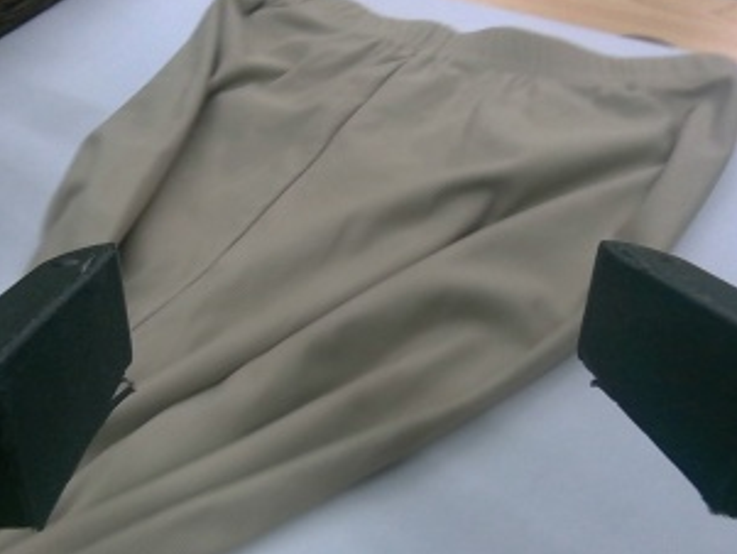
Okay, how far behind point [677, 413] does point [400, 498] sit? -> 7.9 cm
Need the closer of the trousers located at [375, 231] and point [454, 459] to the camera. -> point [454, 459]
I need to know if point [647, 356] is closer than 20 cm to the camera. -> yes
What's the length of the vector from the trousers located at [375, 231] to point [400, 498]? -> 10.6 cm
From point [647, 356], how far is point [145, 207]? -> 21.5 cm
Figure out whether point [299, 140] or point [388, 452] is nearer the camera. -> point [388, 452]
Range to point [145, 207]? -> 23.8 cm
